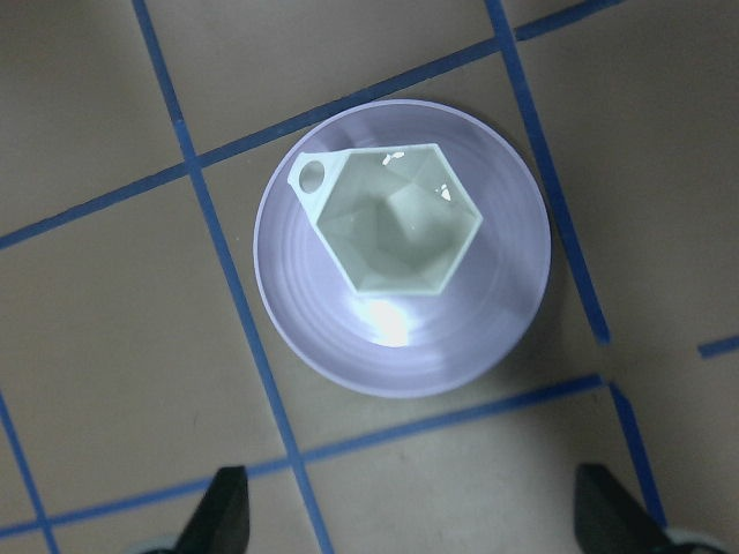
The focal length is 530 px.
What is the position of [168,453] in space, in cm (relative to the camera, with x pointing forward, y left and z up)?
(45.9, 17.8, -15.2)

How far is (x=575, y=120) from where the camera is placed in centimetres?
37.4

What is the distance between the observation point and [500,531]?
41.7 centimetres

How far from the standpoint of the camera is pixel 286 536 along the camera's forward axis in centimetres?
44.9

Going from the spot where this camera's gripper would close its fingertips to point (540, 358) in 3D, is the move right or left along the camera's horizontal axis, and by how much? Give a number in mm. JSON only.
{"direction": "right", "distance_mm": 112}

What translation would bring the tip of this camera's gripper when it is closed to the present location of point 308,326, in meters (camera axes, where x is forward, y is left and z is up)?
(0.244, 0.062, 0.021)

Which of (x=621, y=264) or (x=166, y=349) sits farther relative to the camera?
(x=166, y=349)

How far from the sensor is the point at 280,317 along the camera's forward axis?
404 mm

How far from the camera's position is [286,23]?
1.315ft

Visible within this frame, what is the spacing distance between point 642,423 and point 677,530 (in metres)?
0.087

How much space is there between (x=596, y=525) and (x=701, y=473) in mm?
324

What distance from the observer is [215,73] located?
415 mm

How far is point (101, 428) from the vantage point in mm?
467

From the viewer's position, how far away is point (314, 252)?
1.351 ft

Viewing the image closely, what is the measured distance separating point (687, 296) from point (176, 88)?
41.3 cm

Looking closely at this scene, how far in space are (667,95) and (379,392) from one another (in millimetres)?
290

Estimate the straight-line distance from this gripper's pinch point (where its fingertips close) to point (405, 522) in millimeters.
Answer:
304

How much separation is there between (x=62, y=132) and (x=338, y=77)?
23.7cm

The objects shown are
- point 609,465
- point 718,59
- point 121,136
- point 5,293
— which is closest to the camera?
point 718,59

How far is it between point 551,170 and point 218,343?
0.292m

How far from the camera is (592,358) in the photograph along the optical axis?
0.391m

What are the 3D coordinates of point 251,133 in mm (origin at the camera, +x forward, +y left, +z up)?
(415, 96, 111)

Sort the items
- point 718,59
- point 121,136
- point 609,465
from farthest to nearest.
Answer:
point 121,136
point 609,465
point 718,59

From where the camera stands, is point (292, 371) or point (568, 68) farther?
point (292, 371)

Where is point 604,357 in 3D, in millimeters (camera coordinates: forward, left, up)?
(390, -168, -59)

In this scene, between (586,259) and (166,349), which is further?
(166,349)

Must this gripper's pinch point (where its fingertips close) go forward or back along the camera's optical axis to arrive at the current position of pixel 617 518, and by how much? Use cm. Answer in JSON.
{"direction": "back", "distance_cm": 4.0}
